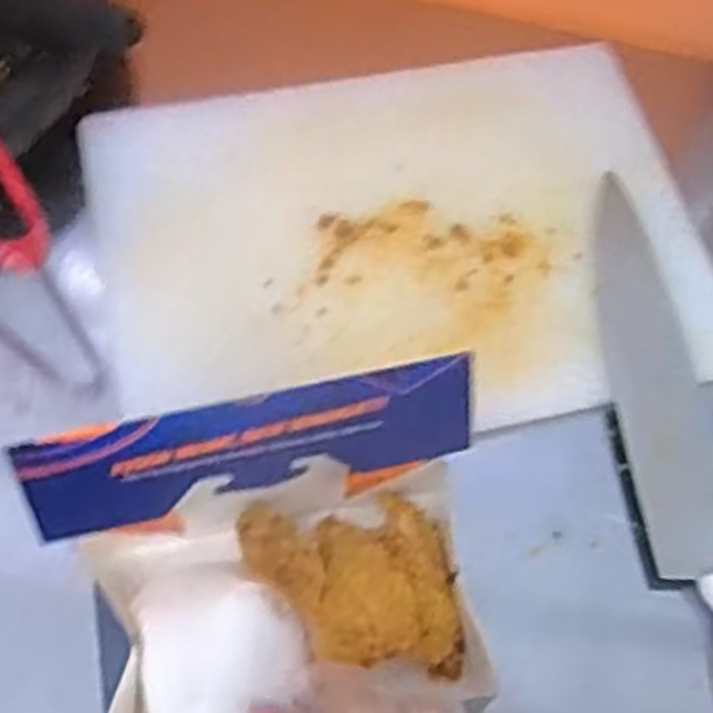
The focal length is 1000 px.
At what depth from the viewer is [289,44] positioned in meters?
0.75

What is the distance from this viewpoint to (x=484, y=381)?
1.796ft

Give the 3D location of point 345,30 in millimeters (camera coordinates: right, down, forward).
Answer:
(-8, -243, 742)

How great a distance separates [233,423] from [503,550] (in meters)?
0.20

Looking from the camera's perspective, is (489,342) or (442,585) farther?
(489,342)

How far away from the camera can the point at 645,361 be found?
560mm

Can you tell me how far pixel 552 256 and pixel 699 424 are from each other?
12.7cm

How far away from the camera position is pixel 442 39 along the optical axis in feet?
2.39

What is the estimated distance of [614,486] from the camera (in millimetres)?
528

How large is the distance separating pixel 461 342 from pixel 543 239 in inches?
3.41

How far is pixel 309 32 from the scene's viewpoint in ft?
2.44

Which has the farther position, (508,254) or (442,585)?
(508,254)

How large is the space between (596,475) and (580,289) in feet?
0.36

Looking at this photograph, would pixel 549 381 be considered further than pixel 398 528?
Yes

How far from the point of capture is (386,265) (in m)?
0.58

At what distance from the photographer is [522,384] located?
0.55m

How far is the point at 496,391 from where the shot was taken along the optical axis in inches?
21.47

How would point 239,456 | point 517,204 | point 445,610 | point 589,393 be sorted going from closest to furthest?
1. point 239,456
2. point 445,610
3. point 589,393
4. point 517,204

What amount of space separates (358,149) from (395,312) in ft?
0.39

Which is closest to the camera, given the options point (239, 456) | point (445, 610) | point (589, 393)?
point (239, 456)

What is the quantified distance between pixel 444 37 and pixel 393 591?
438 mm

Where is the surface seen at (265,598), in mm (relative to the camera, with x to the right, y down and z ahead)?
(-40, 108, 453)

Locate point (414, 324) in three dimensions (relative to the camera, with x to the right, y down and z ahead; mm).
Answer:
(32, -18, 560)
